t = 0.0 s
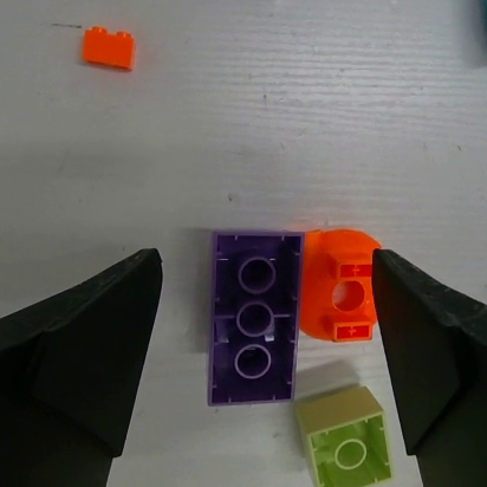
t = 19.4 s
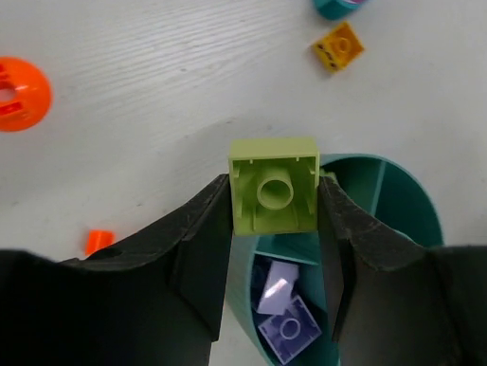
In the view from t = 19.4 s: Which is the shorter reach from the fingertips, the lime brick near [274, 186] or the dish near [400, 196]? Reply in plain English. Closer one's the lime brick.
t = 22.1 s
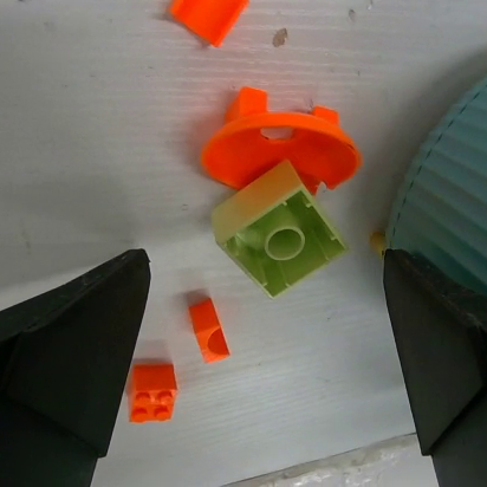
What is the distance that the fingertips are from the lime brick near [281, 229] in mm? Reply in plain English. Looks like 13mm.
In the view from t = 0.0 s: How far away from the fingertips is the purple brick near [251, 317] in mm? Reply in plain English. Around 27mm, I'd say.
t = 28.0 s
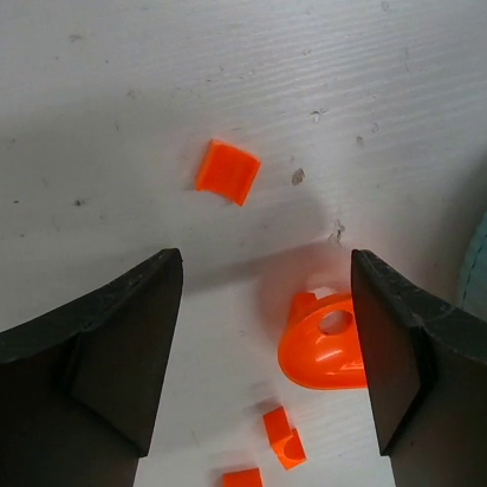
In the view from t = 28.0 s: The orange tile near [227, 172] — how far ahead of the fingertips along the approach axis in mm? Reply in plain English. Around 20mm forward.
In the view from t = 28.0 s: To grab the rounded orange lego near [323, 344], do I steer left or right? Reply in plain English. My answer: right.
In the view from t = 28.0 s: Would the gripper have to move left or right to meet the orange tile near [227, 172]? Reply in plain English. Going by the photo, left.
